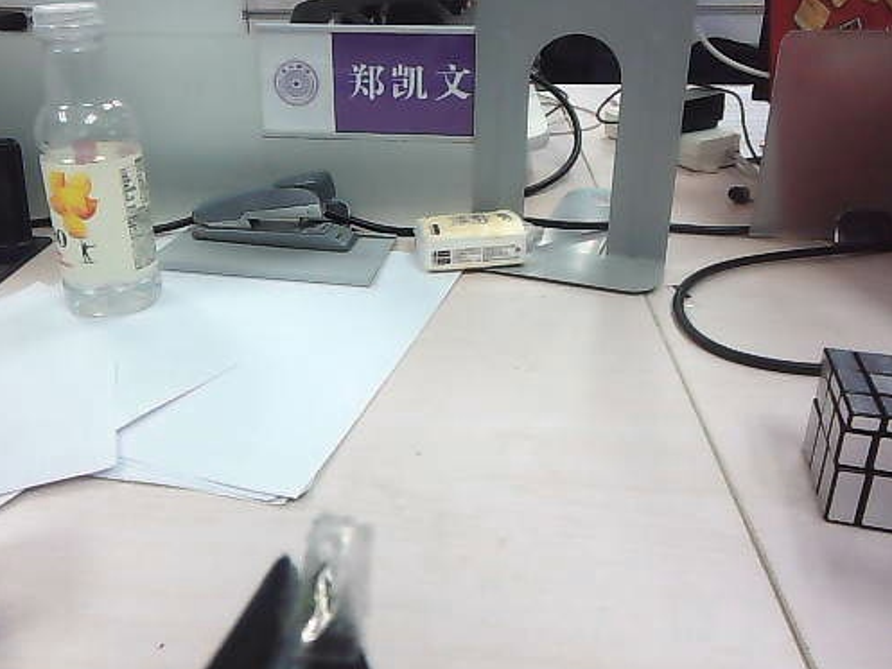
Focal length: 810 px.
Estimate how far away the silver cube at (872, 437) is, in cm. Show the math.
True size: about 7.9 cm
Edge pixels: (872, 352), (872, 529)
Size in the image = 529 - 352 = 177 px
Depth = focal length * true size / size in the image = 810 * 7.9 / 177 = 36.2 cm
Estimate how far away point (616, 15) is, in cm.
56.9
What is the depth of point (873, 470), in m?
0.345
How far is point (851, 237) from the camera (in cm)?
64.7
